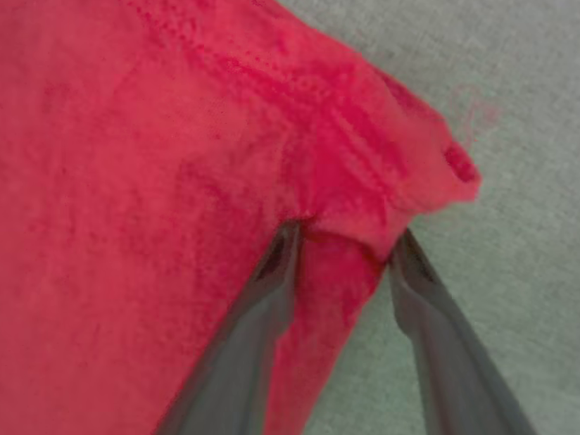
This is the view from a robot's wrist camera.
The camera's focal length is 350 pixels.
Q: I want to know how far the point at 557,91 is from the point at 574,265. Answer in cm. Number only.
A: 5.7
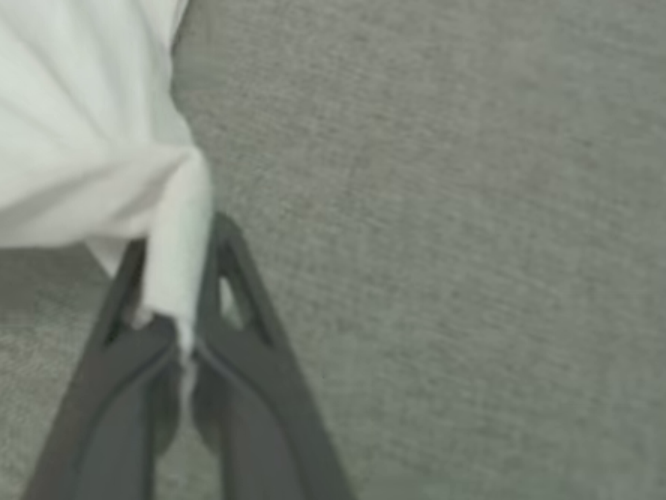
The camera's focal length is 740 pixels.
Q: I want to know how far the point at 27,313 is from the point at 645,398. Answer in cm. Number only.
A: 12.5
